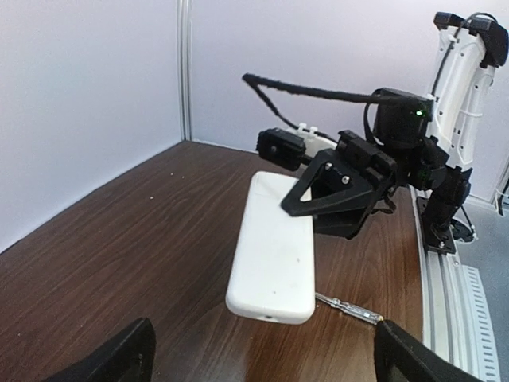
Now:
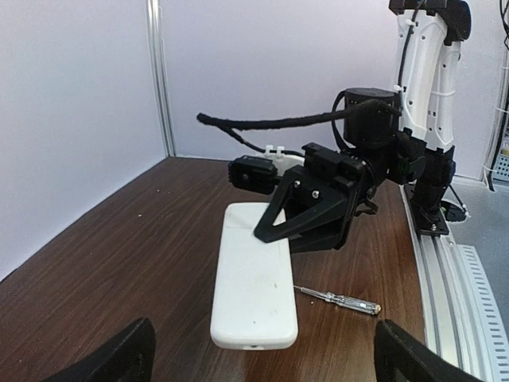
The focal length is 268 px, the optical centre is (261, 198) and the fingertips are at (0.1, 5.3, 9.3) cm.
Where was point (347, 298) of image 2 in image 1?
[352, 306]
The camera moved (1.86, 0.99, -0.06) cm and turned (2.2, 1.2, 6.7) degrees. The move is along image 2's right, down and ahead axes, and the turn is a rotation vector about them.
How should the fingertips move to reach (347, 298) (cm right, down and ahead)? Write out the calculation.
Match in image 1: (352, 306)
Lens distortion: too large to triangulate
Estimated depth ≈ 31.8 cm
Right of the camera ≈ 11.2 cm
Down from the camera ≈ 12.9 cm
Offset = (right, down, depth) - fingertips = (11.2, 12.9, 31.8) - (0.1, 5.3, 9.3) = (11.1, 7.6, 22.5) cm
Between the fingers? no
